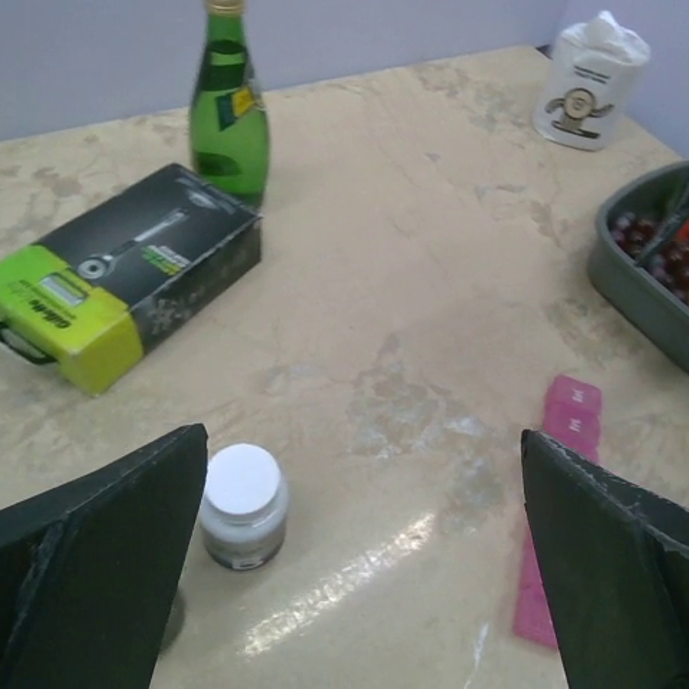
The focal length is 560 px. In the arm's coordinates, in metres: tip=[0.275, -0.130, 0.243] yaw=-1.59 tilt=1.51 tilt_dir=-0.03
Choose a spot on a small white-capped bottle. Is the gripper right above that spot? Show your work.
Small white-capped bottle: at (244, 501)
Going straight down, the gripper lands at: (316, 630)
Gap right in the picture ≈ -0.043 m
Gap up in the picture ≈ 0.040 m
Picture right, in the arm's axes = (cos(yaw), sin(yaw)) = (cos(-1.59), sin(-1.59)) = (-0.019, -1.000)
Picture up, in the arm's axes = (-sin(yaw), cos(yaw)) = (1.000, -0.019)
Move = gap right × picture right + gap up × picture up = -0.043 × (-0.019, -1.000) + 0.040 × (1.000, -0.019) = (0.041, 0.042) m
New position = tip + move = (0.275, -0.130) + (0.041, 0.042) = (0.316, -0.088) m
Distance to move = √(0.041² + 0.042²) = 0.059 m
Lined up (within 0.02 m)? 0.059 ≥ 0.02, so no
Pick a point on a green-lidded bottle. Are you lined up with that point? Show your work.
Green-lidded bottle: at (228, 121)
Going straight down, the gripper lands at: (316, 630)
Gap right in the picture ≈ -0.101 m
Gap up in the picture ≈ 0.339 m
Picture right, in the arm's axes = (cos(yaw), sin(yaw)) = (cos(-1.59), sin(-1.59)) = (-0.019, -1.000)
Picture up, in the arm's axes = (-sin(yaw), cos(yaw)) = (1.000, -0.019)
Move = gap right × picture right + gap up × picture up = -0.101 × (-0.019, -1.000) + 0.339 × (1.000, -0.019) = (0.341, 0.095) m
New position = tip + move = (0.275, -0.130) + (0.341, 0.095) = (0.616, -0.035) m
Distance to move = √(0.341² + 0.095²) = 0.354 m
Lined up (within 0.02 m)? 0.354 ≥ 0.02, so no
